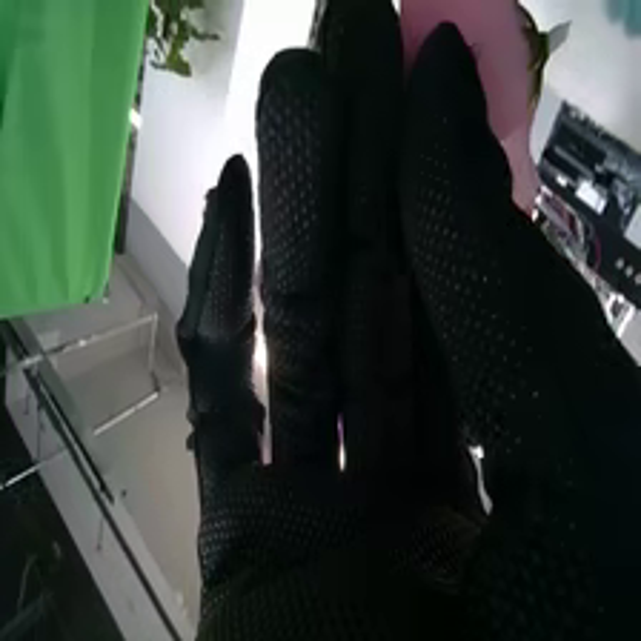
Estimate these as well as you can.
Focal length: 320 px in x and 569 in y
Checking: how far is the spot at column 32, row 196 from my camera right now? Roughly is fine.
Answer:
Approx. 35 inches.
What distance separates the spot at column 24, row 218 from the camera? Roughly is fine.
Answer:
Approx. 35 inches.
